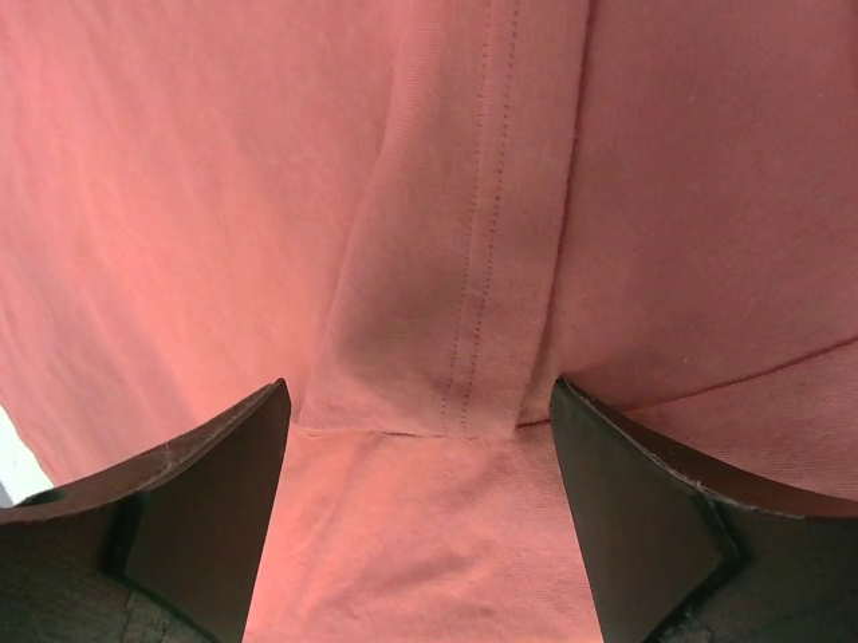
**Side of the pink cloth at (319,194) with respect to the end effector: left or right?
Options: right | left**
left

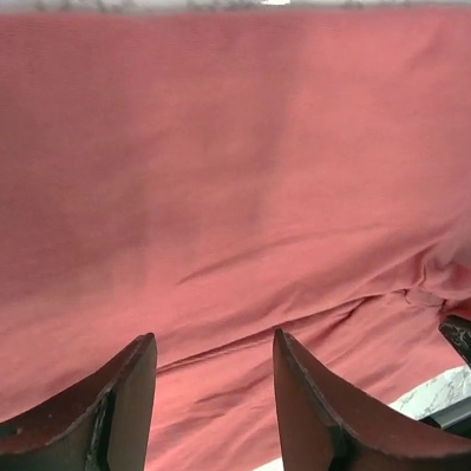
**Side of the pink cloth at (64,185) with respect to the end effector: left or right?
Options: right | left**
left

